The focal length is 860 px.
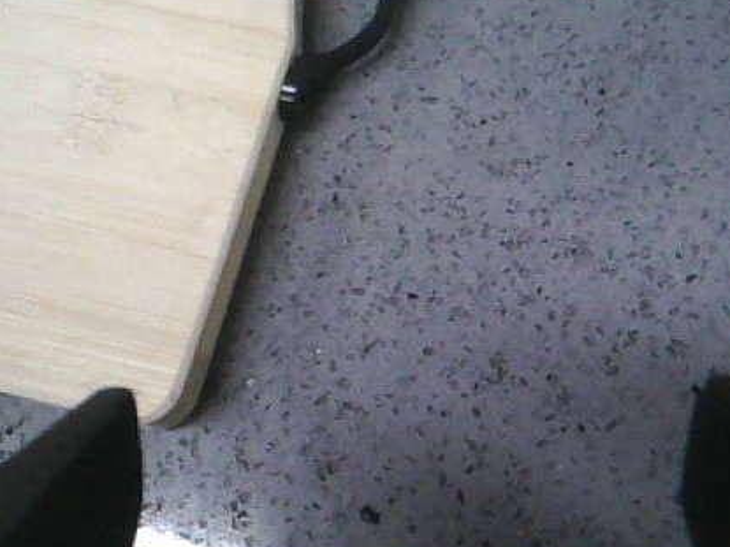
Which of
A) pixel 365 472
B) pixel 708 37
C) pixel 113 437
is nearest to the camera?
pixel 113 437

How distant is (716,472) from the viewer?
0.320ft

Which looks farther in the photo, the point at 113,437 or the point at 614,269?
the point at 614,269

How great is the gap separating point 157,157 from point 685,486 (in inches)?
5.78

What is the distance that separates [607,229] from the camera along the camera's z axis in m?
0.217

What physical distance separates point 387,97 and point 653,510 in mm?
122

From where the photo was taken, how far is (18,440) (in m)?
0.214

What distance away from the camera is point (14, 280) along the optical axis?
20.4 centimetres

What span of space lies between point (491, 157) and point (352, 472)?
8.7 cm

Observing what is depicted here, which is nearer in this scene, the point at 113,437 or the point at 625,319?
the point at 113,437

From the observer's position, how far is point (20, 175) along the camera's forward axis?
0.693ft

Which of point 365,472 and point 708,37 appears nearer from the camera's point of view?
point 365,472

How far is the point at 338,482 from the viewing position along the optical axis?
0.206 meters

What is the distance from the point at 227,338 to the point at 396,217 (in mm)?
52

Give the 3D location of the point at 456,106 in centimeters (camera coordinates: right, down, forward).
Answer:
(2.5, -4.5, 22.8)

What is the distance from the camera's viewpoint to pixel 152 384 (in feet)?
0.640

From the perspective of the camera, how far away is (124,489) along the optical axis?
99 mm

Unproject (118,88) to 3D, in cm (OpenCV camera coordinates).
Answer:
(-6.1, -4.6, 21.6)

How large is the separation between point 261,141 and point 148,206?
0.030 m

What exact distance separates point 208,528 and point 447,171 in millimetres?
103

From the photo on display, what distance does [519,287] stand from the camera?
0.214 metres

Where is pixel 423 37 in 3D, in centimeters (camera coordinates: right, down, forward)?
(1.6, -6.5, 23.4)

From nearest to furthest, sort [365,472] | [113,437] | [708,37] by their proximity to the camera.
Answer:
[113,437], [365,472], [708,37]
